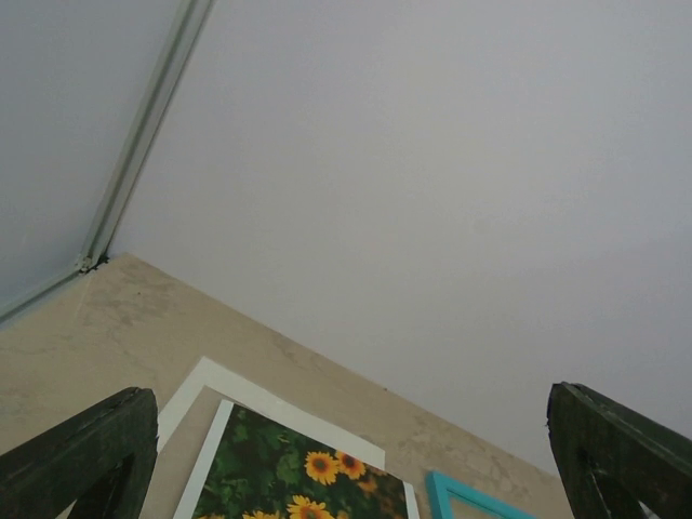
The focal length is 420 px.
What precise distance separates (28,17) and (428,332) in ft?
2.162

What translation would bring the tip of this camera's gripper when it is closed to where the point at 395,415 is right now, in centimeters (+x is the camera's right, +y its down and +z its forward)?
(8.2, 23.6, 64.0)

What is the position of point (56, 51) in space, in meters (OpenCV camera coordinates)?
(-0.272, -0.196, 0.390)

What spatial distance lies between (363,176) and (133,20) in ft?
1.162

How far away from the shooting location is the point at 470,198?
2.171 ft

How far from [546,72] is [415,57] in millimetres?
188

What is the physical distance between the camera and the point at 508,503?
0.696 metres

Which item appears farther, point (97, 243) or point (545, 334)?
point (545, 334)

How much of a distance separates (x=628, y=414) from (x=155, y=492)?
453 millimetres

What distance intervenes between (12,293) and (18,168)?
0.196 metres

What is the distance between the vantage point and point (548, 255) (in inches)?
27.16

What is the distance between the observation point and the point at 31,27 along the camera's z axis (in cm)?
35.1

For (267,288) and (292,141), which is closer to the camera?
(292,141)

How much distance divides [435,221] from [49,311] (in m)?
0.548

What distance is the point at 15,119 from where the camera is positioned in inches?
15.24

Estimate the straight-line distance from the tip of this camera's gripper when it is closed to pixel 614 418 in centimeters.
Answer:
5.1

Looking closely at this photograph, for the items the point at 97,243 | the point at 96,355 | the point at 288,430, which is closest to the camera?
the point at 96,355

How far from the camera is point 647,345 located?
74.4 cm

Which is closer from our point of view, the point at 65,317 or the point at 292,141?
the point at 65,317

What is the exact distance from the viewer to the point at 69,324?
51.8 centimetres

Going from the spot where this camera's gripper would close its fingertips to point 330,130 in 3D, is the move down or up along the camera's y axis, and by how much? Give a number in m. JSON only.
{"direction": "up", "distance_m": 0.229}

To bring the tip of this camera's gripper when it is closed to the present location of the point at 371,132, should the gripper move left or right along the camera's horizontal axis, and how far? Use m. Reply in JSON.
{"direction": "right", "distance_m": 0.034}

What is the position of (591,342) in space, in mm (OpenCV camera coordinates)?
(435, 145, 745)

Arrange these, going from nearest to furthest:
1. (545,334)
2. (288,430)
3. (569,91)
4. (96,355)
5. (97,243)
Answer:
(96,355) → (288,430) → (569,91) → (97,243) → (545,334)

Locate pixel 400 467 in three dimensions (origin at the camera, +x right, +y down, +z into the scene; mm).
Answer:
(79, 309, 629)

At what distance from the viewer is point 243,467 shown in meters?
0.476

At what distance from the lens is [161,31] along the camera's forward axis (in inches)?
21.49
